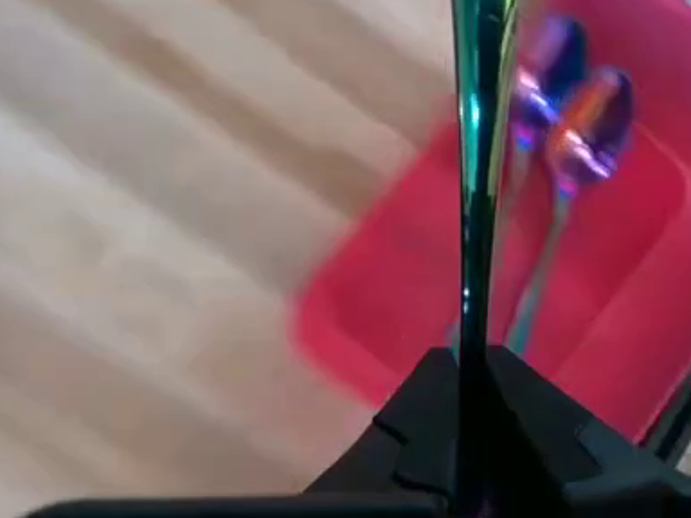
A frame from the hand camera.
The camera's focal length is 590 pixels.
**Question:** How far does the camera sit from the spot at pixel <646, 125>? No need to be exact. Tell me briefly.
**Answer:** Close to 10in.

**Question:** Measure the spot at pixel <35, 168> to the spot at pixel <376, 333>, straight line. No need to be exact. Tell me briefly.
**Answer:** Approximately 6in.

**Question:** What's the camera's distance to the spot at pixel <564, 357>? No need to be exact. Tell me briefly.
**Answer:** Close to 10in.

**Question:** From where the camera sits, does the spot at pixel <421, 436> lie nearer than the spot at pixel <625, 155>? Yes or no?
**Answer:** Yes

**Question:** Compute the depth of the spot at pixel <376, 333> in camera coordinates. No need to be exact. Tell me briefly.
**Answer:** Approximately 10in.

